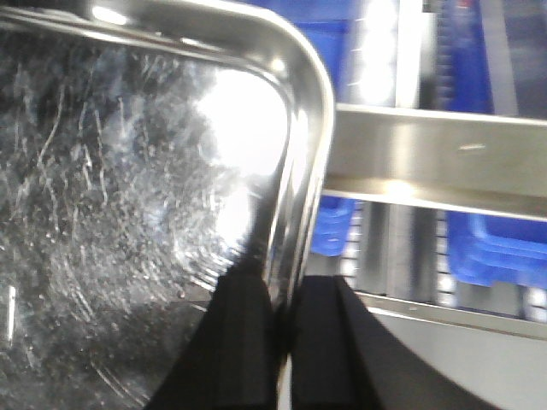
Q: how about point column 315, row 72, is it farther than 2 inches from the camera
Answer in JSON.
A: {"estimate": true}
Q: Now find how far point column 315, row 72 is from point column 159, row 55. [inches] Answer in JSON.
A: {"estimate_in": 2.1}
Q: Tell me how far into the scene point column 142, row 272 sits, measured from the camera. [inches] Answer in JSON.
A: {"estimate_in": 5.3}
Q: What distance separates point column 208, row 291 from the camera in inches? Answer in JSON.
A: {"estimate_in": 5.3}
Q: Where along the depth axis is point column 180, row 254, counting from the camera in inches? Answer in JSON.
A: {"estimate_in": 5.3}
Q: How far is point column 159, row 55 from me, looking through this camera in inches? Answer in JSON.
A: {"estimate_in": 5.6}
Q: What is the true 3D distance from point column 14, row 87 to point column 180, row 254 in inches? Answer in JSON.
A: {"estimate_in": 3.2}
